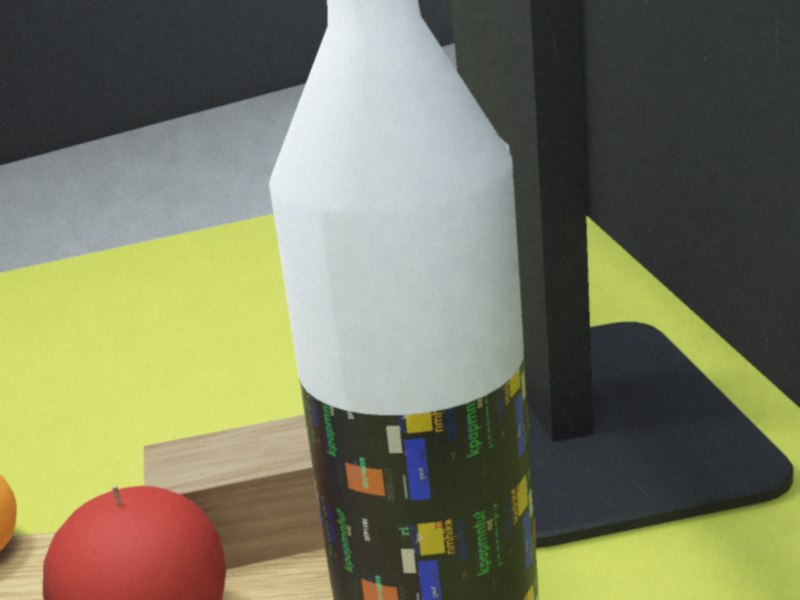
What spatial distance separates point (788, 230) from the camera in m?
0.386

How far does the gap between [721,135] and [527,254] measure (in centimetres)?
21.6

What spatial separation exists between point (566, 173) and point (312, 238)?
24.0 cm

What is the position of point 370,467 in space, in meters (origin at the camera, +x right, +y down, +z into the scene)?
(-0.011, 0.061, 0.409)

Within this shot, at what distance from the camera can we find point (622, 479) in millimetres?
605

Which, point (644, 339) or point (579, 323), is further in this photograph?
point (644, 339)

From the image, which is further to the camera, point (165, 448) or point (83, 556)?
point (165, 448)

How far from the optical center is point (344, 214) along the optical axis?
36.8 centimetres

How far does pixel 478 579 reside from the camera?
1.411ft

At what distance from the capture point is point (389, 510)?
41.4cm

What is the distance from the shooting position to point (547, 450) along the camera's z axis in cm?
63.9

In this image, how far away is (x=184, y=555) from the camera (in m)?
0.493

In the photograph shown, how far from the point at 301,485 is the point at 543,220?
18.7 centimetres

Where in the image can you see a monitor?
(681, 199)

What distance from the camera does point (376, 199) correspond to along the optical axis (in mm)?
365

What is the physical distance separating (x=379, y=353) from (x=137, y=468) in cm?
34.6

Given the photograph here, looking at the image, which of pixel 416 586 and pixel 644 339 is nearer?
pixel 416 586

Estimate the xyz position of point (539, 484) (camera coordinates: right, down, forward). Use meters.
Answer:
(0.076, 0.100, 0.608)
